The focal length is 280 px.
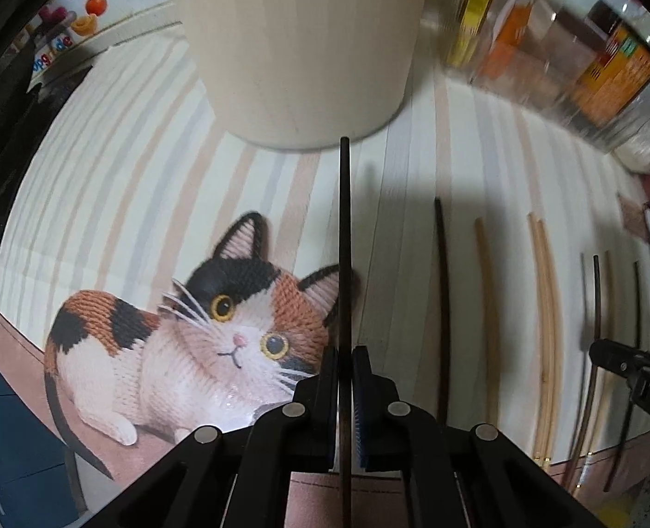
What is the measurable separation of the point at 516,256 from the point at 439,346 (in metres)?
0.088

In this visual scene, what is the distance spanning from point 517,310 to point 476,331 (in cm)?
3.7

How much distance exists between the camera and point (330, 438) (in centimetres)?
6.7

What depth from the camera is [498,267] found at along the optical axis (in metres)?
0.165

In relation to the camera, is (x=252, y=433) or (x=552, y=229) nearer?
(x=252, y=433)

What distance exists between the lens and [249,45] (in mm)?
104

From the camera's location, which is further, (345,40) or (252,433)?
(345,40)

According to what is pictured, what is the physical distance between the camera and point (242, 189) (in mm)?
185

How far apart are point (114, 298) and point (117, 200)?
85 millimetres

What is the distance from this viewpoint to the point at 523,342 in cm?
15.1

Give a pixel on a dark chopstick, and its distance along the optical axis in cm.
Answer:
(345, 243), 13.3 cm

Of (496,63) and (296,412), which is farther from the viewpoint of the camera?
(496,63)

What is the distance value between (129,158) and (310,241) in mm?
194

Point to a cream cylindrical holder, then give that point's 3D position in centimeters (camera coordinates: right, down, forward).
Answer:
(294, 45), at (-1.6, -10.4, 10.5)

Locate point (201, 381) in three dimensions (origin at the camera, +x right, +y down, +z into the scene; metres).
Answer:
(-0.077, 0.071, 0.153)

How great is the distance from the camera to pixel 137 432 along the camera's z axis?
0.142m

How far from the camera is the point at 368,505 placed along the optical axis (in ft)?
0.421

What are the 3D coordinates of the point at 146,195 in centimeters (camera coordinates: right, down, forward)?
(-14.2, -5.6, 18.9)

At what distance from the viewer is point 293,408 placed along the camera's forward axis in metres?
0.076
